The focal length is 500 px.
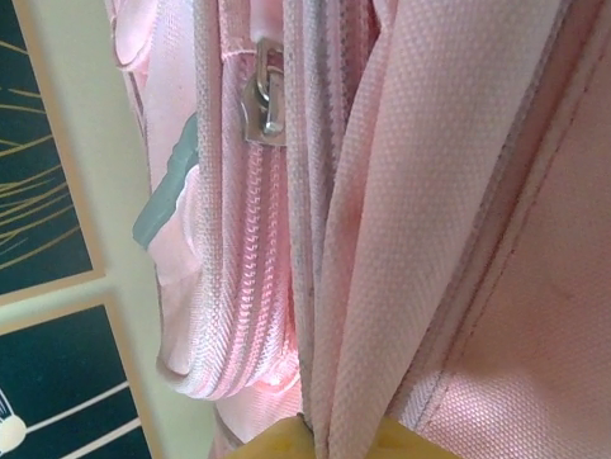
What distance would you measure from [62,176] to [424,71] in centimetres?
57.4

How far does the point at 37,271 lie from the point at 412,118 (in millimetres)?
587

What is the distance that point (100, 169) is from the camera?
1.894 feet

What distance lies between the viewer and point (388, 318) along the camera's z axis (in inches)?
2.83

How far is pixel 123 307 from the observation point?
0.603 meters

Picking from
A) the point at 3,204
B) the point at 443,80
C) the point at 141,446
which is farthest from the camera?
the point at 141,446

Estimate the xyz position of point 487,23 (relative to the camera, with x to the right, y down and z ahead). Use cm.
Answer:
(2.3, -2.6, 6.3)

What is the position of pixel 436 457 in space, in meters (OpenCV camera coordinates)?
(0.019, 0.033, 0.070)

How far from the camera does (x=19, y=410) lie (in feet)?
1.850

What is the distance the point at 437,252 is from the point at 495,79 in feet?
0.080

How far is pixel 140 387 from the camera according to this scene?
2.042ft

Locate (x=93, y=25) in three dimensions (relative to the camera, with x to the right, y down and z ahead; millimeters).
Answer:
(-228, -218, 560)

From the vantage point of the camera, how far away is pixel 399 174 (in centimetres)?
6.9

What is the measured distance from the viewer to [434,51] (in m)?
0.065

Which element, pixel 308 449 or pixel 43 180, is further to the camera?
pixel 43 180

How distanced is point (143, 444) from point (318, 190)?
25.69 inches

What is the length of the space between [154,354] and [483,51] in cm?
62.5

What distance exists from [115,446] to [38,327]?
18.1 cm

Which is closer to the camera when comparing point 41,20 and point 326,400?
point 326,400

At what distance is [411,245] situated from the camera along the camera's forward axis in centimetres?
7.1

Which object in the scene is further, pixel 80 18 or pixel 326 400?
pixel 80 18

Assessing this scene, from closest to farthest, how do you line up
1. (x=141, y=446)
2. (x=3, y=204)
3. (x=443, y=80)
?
(x=443, y=80) → (x=3, y=204) → (x=141, y=446)

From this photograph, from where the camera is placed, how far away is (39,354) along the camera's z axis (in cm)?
57.0
